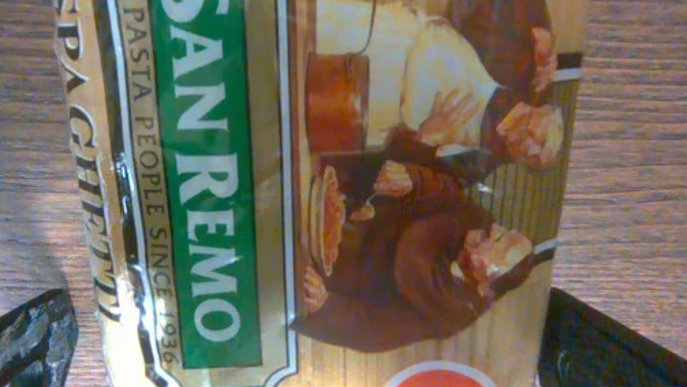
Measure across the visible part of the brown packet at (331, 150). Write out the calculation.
Actual size ≈ 7.4 cm
Opposite edges: (73, 150), (567, 150)
Size in pixels = 567 − 73 = 494 px
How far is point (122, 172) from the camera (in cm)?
6.5
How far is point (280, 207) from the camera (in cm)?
6.5
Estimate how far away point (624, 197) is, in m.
0.099
